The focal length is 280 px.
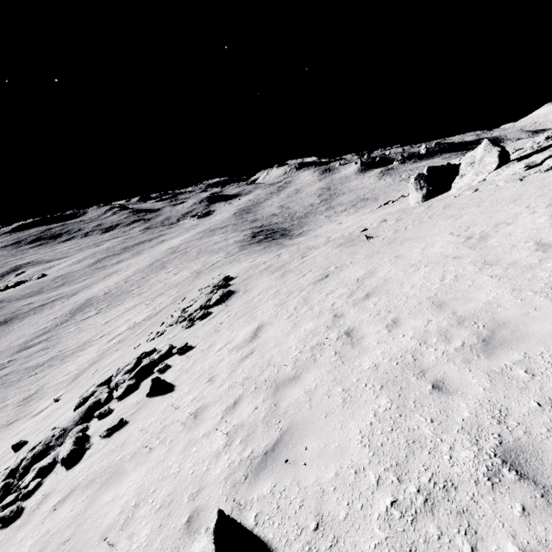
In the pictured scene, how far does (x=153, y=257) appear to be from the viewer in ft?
194

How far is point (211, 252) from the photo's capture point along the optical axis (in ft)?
143

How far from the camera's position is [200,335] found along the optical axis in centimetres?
1295

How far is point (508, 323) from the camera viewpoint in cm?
495

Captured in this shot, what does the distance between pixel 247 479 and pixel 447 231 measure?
11.6 metres

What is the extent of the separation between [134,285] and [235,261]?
18.9m

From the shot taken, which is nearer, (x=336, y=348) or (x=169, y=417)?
(x=336, y=348)

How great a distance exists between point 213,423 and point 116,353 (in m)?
18.2

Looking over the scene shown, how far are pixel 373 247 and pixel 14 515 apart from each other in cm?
1569

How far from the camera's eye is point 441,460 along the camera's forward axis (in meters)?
3.28

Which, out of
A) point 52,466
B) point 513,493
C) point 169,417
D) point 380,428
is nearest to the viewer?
point 513,493

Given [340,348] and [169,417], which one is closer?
[340,348]

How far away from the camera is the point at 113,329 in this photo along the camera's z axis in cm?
2709

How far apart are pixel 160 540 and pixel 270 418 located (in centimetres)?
231

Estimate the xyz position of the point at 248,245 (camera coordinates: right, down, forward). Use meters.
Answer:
(-4.04, -4.56, 41.06)

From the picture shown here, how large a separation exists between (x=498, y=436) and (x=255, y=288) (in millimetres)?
13663

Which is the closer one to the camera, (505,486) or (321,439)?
(505,486)

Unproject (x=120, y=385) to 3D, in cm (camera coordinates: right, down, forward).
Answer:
(-634, 444, 1123)

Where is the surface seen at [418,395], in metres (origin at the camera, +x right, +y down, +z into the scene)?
(2.22, 1.86, 4.30)

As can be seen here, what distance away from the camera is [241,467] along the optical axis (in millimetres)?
4543

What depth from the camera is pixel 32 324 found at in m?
39.2

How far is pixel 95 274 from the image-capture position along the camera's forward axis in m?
67.5

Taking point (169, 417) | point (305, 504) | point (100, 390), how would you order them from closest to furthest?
1. point (305, 504)
2. point (169, 417)
3. point (100, 390)
